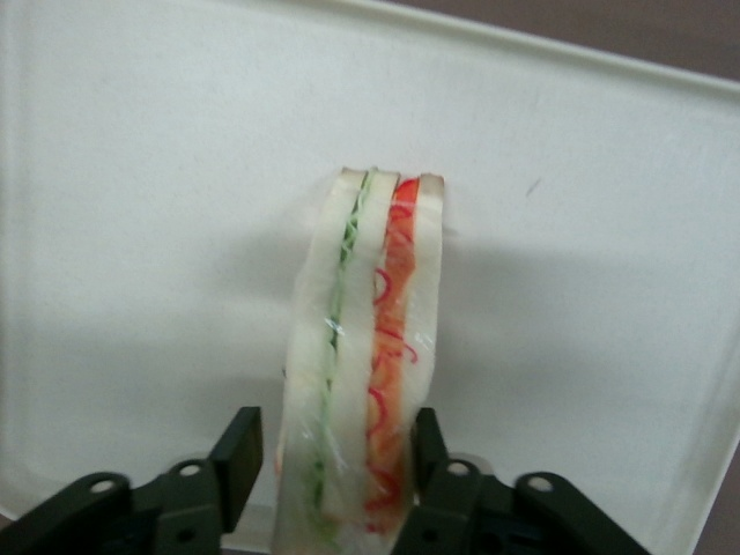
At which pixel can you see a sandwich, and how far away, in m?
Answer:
x=364, y=346, 0.140 m
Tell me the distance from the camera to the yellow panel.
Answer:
I can't find the yellow panel in this picture.
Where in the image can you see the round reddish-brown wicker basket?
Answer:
This photo doesn't show any round reddish-brown wicker basket.
